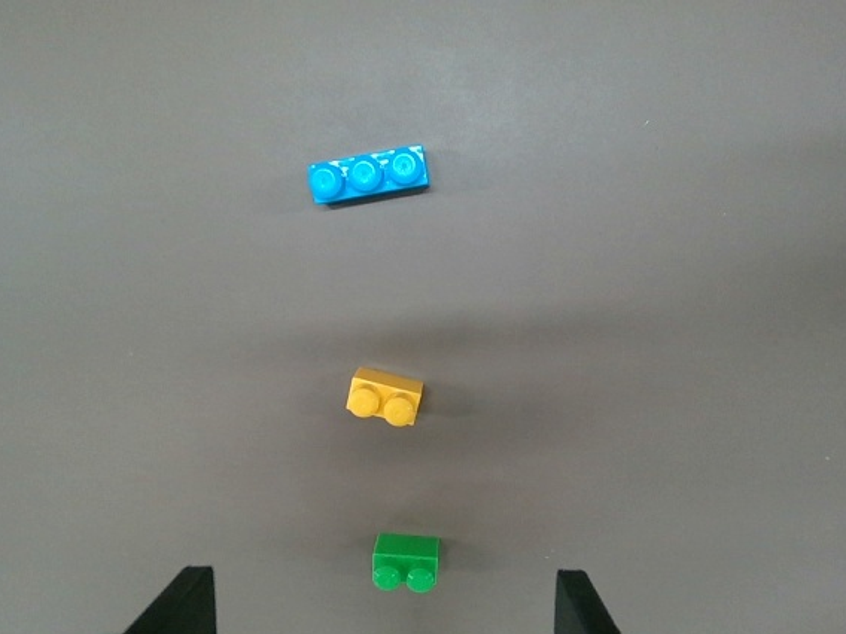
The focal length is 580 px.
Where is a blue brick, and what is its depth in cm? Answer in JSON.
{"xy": [387, 171], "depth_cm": 45.4}
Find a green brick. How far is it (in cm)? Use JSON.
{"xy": [405, 558], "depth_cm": 55.5}
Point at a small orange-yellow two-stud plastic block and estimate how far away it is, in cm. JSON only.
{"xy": [385, 395], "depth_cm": 50.7}
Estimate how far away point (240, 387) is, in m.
0.550
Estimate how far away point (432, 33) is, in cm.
46.4
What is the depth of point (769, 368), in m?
0.527
